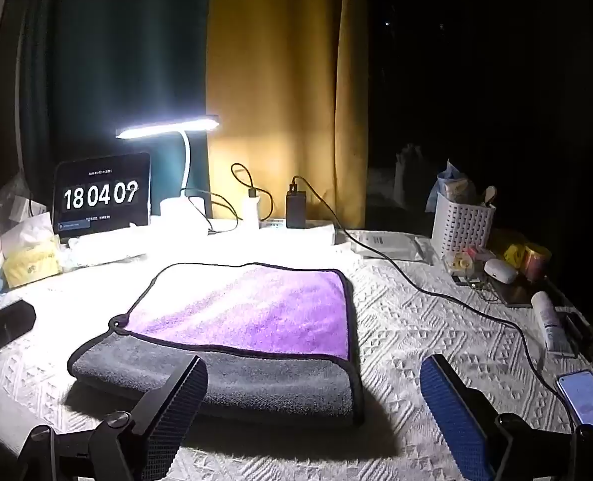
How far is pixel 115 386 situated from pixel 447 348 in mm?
372

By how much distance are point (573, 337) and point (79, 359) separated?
2.111 feet

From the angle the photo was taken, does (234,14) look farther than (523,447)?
Yes

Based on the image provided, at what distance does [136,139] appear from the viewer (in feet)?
1.995

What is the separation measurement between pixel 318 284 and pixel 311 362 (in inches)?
6.55

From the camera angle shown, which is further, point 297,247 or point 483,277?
point 297,247

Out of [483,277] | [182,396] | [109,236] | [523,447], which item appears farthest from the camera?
[109,236]

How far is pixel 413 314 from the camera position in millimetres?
388

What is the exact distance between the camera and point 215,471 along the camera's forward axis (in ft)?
0.618

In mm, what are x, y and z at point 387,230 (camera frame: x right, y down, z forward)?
(203, -25, 669)

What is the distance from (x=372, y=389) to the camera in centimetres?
27.6

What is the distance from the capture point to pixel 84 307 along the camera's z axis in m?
0.371

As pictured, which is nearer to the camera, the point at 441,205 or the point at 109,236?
the point at 109,236

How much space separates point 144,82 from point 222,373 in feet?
1.972

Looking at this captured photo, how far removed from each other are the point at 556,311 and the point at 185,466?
51.1 centimetres

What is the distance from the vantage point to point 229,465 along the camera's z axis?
19.6 centimetres

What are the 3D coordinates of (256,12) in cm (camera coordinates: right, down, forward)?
(-8.0, -43.2, 45.6)

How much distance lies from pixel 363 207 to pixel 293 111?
25.1cm

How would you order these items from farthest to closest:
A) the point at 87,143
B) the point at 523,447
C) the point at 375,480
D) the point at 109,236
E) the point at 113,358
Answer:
1. the point at 87,143
2. the point at 109,236
3. the point at 113,358
4. the point at 375,480
5. the point at 523,447

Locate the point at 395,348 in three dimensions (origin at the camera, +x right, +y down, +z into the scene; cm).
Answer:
(11.6, 12.5, 33.0)

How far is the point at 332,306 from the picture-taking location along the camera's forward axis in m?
0.402

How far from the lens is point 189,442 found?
212mm

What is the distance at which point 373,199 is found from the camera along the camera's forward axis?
0.643 metres
